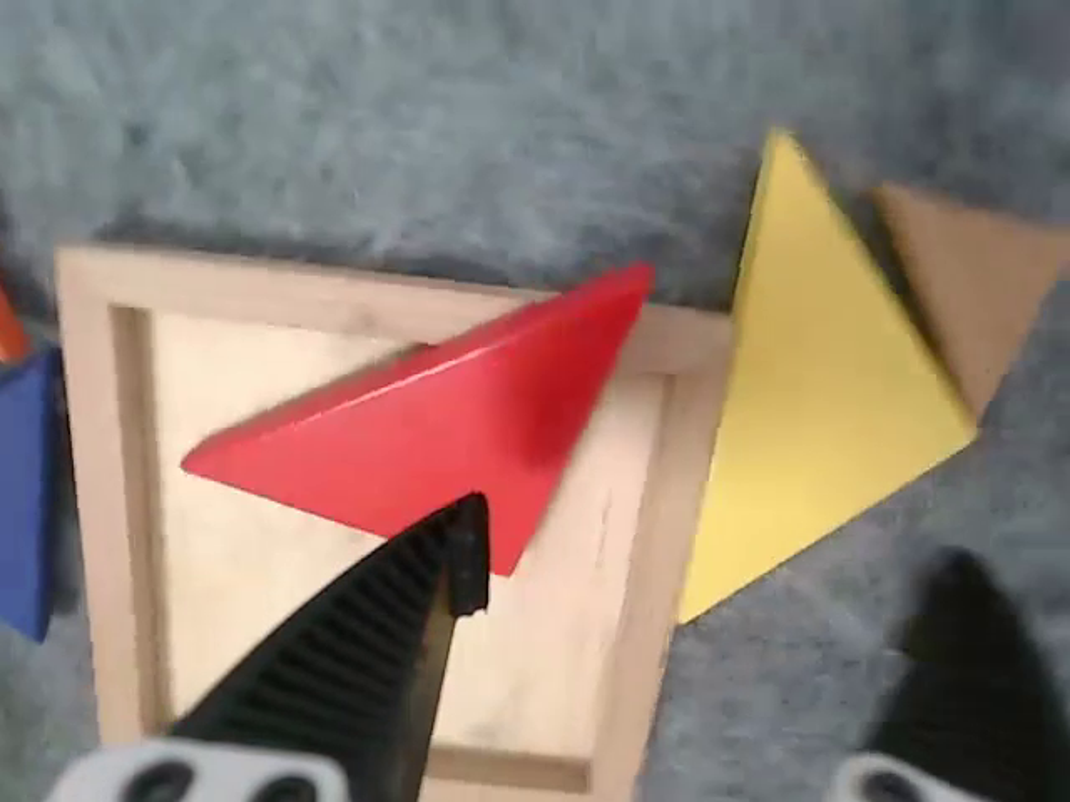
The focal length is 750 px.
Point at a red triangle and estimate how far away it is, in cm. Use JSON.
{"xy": [480, 413], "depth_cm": 14.1}
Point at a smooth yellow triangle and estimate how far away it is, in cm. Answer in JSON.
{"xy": [841, 405], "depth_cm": 14.7}
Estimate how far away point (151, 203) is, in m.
0.141
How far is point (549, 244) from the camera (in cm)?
14.2
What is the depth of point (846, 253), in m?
0.136
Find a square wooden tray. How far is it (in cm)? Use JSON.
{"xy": [184, 343], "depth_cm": 14.8}
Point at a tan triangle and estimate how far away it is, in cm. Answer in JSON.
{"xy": [982, 268], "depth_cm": 13.7}
